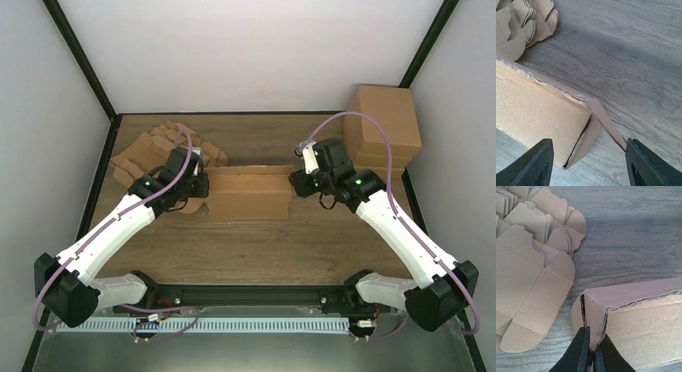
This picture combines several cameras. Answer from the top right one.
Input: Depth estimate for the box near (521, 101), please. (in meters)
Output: ~0.152 meters.
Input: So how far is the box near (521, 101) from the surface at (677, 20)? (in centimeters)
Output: ~41.5 centimeters.
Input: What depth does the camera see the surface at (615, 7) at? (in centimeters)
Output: ~40.6 centimeters.
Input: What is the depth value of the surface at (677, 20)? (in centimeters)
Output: ~37.8 centimeters.
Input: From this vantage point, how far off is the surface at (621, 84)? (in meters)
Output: ~0.340 meters.
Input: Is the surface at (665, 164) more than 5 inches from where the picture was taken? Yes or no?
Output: No.
